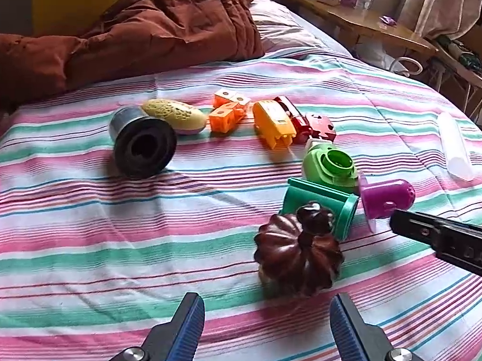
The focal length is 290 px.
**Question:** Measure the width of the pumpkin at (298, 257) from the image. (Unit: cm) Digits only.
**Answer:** 5.8

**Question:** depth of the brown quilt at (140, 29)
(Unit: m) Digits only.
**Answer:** 0.306

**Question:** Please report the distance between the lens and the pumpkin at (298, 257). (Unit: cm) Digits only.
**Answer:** 18.5

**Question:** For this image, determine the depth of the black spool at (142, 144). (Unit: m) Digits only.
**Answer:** 0.226

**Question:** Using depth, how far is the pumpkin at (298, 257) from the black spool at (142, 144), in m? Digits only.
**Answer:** 0.160

